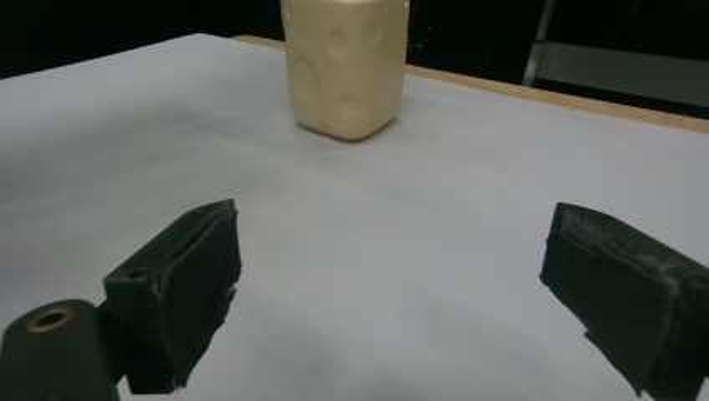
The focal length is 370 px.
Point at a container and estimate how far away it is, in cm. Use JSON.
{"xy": [346, 69], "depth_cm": 26.9}
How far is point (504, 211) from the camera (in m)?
0.239
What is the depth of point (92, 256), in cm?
20.8
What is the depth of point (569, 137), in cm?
31.9
